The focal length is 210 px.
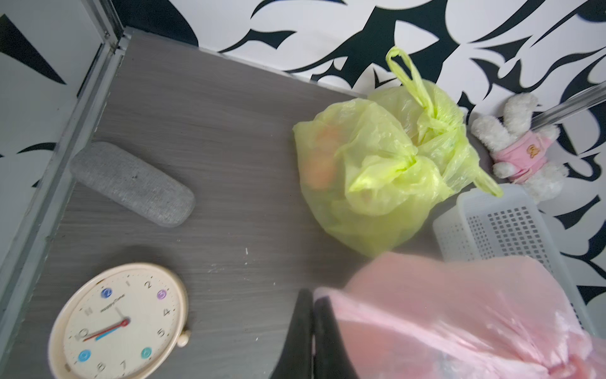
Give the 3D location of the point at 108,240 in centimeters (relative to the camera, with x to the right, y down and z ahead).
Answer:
(-27.5, 7.5, 29.0)

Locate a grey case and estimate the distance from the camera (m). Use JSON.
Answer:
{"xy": [131, 183], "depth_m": 0.293}

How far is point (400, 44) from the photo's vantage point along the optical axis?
1.585ft

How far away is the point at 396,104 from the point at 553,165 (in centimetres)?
60.1

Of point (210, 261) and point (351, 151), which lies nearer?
point (351, 151)

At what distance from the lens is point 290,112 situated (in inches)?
18.47

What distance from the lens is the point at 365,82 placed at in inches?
22.27

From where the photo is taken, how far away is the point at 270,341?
0.319 m

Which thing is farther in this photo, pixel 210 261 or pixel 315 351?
pixel 210 261

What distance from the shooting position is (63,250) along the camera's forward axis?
0.272 meters

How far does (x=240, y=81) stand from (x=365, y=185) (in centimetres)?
35.9

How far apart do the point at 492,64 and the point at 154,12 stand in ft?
2.527

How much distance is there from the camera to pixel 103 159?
291mm

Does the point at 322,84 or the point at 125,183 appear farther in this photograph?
the point at 322,84

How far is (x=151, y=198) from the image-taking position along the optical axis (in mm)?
297

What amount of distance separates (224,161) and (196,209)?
0.090 meters

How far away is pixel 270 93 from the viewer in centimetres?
46.7

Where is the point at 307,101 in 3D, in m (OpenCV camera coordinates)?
(-0.003, -0.177, 0.497)
